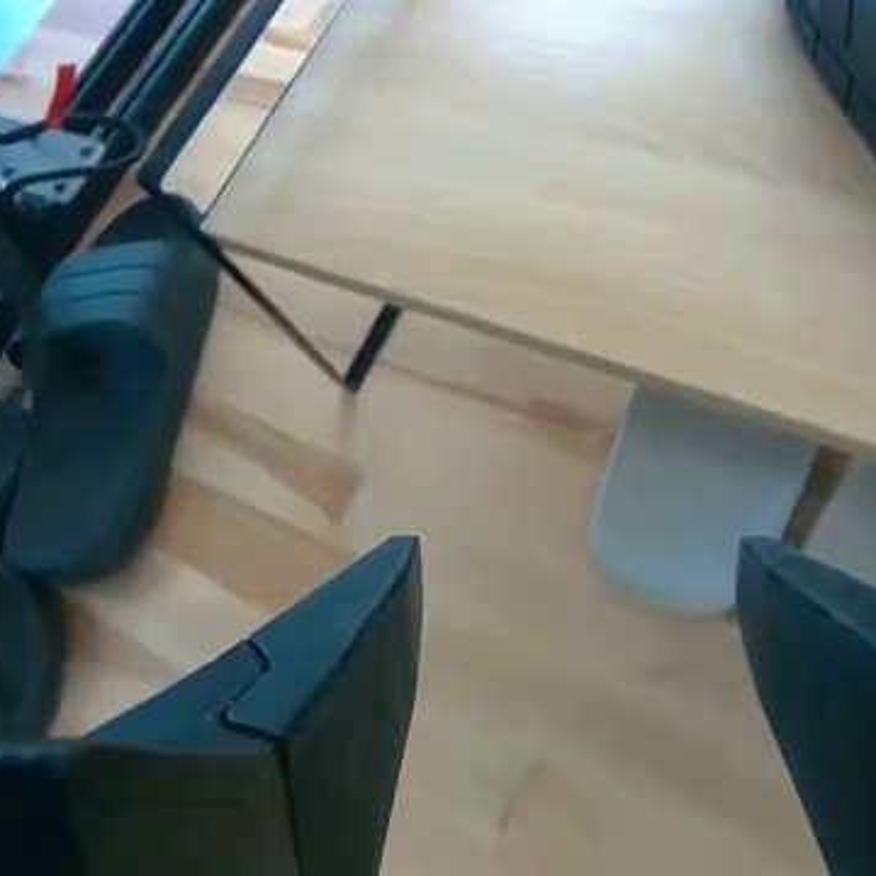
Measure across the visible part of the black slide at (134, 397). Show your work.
Actual size ~ 8.8 cm
Edges: (40, 382), (186, 406)
Size in pixels = sqrt((186 - 40)**2 + (406 - 382)**2) = 148 px
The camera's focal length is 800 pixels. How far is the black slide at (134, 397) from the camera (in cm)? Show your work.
Distance = focal length * actual size / size in pixels = 800 * 8.8 / 148 = 47.6 cm
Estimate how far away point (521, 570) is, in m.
0.387
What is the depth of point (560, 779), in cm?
34.6
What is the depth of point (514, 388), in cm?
42.5
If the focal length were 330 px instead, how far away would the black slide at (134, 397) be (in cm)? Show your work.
Distance = focal length * actual size / size in pixels = 330 * 8.8 / 148 = 19.6 cm
